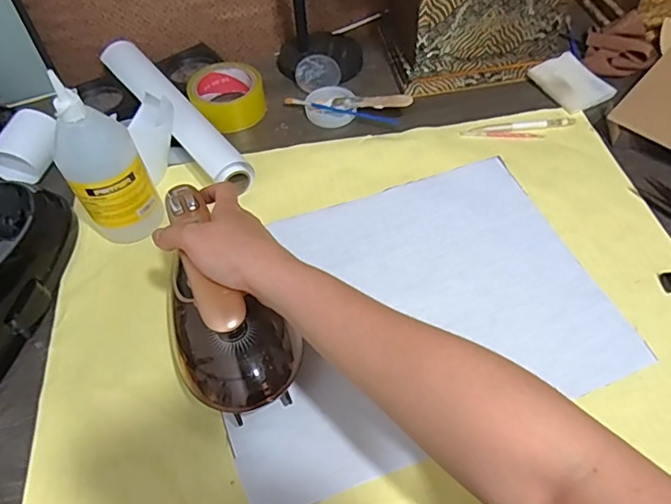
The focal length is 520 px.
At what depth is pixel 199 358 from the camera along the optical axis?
46.3 cm

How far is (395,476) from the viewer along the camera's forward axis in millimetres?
438

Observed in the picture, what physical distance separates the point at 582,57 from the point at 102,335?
74.0cm

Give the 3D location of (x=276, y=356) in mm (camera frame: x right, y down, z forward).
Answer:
(-52, 92, 458)

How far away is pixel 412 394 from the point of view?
314 millimetres

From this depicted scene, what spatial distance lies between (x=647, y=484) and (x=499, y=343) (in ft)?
0.865

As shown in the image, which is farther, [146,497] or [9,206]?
[9,206]

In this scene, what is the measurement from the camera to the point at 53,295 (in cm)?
55.5

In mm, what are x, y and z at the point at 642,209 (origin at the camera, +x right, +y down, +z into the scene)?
(354, -49, 595)

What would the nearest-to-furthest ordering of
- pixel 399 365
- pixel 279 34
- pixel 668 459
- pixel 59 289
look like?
pixel 399 365 → pixel 668 459 → pixel 59 289 → pixel 279 34

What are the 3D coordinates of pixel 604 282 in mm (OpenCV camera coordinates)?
(286, 32, 546)

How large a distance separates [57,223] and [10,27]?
0.297m

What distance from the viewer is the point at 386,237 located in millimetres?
593

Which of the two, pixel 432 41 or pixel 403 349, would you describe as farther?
pixel 432 41

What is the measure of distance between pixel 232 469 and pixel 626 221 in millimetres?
494

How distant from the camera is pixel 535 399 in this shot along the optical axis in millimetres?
289

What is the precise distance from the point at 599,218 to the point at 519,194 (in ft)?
0.299

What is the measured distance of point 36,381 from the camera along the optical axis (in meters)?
0.513

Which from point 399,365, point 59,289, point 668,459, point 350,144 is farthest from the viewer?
point 350,144

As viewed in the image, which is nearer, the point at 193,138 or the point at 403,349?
the point at 403,349

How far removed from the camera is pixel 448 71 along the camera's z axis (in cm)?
72.5

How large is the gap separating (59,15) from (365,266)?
56.4cm

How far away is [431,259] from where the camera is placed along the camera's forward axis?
0.575 m
